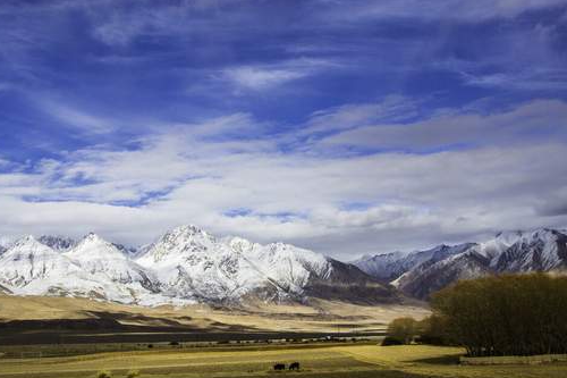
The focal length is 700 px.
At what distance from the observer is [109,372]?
79239mm

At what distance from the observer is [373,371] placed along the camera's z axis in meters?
74.6

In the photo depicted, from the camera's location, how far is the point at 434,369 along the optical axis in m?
74.3

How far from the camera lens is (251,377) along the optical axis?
72168mm

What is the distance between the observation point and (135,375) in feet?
258

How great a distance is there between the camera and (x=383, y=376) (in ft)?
221

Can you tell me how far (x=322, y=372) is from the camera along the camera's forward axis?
7604cm

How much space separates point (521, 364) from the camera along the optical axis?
255ft

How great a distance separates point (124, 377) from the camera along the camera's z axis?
77893 mm
